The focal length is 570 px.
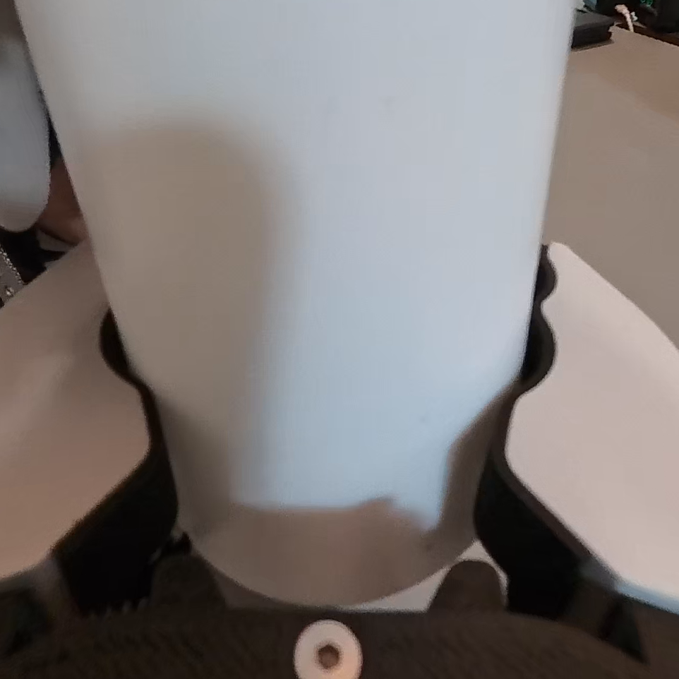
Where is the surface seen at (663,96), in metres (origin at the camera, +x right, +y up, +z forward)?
(0.273, 0.207, 0.458)

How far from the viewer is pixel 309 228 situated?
0.063 metres

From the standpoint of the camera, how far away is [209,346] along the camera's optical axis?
2.94 inches

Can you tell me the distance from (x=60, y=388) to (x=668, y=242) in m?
0.330

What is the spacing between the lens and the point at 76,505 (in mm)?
70

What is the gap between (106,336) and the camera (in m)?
0.095

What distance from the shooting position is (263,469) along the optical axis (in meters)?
0.086

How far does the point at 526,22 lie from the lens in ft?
0.188

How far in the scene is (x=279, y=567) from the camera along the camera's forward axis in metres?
0.100

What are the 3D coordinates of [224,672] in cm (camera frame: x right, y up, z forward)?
(-1.0, -2.8, 5.4)

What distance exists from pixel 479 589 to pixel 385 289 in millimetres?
34

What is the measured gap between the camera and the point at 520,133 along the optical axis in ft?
0.215

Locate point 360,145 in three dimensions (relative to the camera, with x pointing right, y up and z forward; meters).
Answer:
(0.002, 0.021, 0.058)

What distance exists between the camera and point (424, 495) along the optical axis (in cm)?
9.3
